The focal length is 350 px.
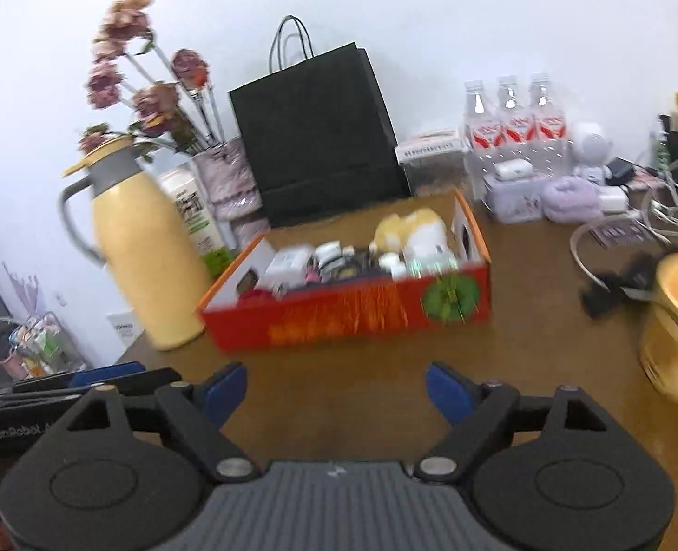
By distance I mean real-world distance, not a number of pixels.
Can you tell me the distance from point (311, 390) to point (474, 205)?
1.399 ft

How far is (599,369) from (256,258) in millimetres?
467

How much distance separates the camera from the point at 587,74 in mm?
420

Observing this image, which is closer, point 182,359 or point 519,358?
point 519,358

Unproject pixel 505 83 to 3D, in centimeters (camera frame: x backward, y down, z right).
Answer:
(-47.3, -32.7, 28.1)

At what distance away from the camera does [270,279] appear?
1.572ft

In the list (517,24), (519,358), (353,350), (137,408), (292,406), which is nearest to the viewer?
(137,408)

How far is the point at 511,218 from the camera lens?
0.481m

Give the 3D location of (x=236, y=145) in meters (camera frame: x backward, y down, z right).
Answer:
(-0.572, -0.233, -0.183)

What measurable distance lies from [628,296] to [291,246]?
18.00 inches

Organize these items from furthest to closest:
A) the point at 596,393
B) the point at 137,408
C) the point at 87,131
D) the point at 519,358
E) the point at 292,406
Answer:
1. the point at 87,131
2. the point at 292,406
3. the point at 519,358
4. the point at 596,393
5. the point at 137,408

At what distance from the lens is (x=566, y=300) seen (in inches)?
11.83

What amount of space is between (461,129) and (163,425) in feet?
2.026

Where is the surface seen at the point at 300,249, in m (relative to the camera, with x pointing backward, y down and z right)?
(-0.510, -0.038, -0.056)

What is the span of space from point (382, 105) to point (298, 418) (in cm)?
46.3

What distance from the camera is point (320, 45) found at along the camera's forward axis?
0.531m

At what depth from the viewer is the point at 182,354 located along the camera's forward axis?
1.443ft

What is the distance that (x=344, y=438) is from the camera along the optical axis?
25.4 centimetres

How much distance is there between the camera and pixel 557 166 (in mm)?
493

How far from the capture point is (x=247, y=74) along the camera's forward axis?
0.584m

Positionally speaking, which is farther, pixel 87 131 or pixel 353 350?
pixel 87 131

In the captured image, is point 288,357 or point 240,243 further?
point 240,243

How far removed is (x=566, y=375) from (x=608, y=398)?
0.144 ft
